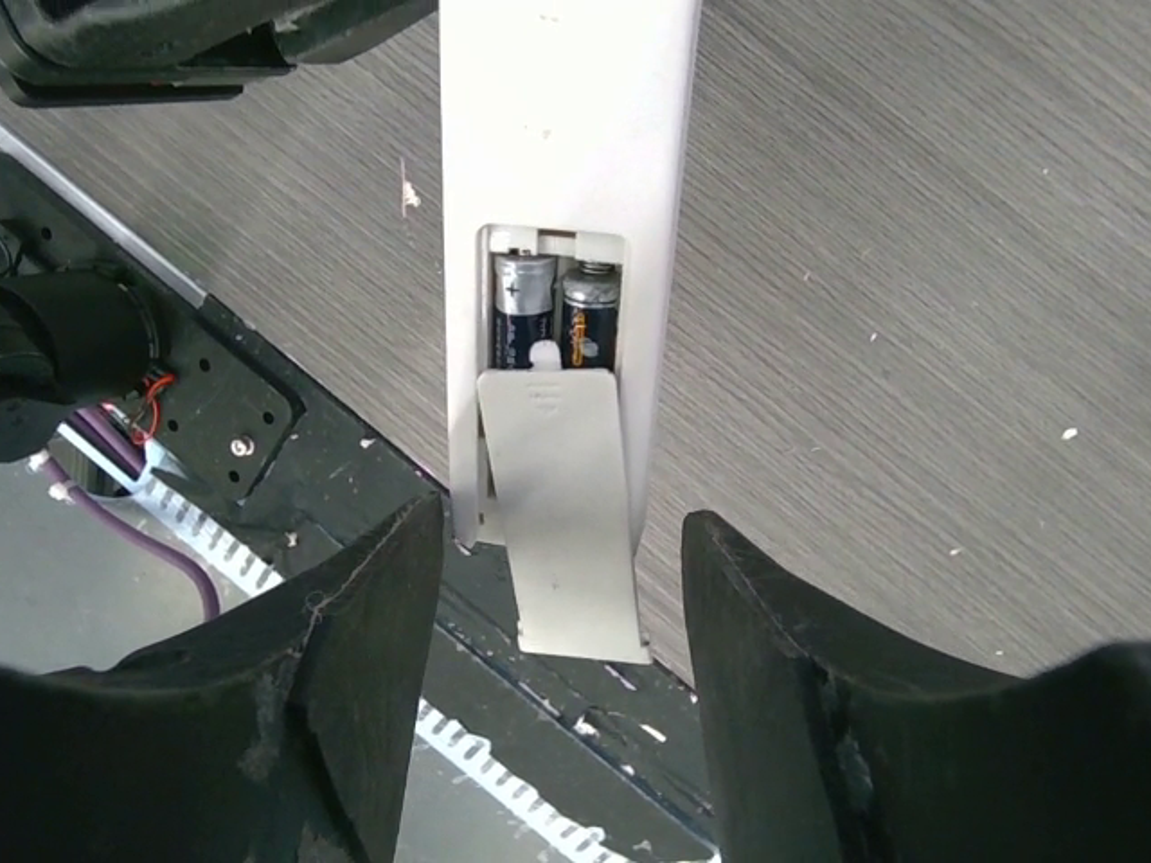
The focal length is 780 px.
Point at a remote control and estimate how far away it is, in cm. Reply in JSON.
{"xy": [571, 126], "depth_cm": 11.1}
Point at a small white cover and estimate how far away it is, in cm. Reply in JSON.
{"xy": [563, 513], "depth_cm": 13.8}
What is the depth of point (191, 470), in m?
0.395
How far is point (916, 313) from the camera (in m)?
0.291
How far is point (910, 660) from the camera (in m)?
0.075
